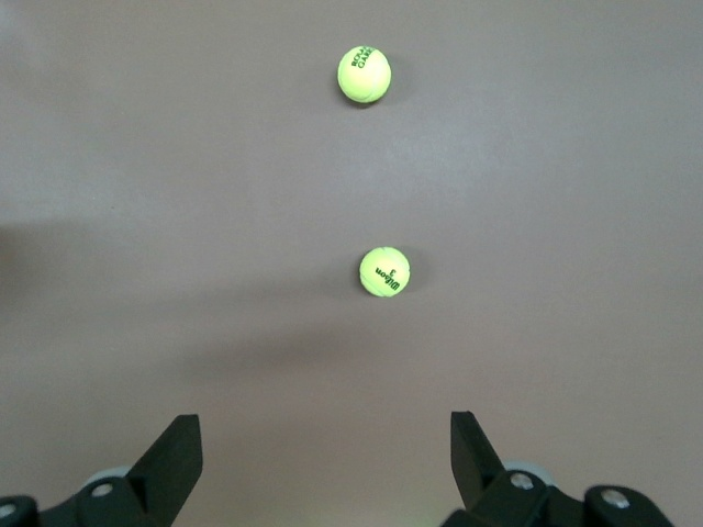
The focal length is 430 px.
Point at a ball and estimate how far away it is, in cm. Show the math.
Location: (365, 70)
Edge pixels: (337, 74), (390, 74)
Size in the image = 390 - 337 = 53 px
Actual size: about 6.7 cm
Depth = focal length * actual size / size in the image = 430 * 6.7 / 53 = 54.4 cm
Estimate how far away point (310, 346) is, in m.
0.638
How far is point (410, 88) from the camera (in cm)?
58.4
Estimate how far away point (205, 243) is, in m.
0.620
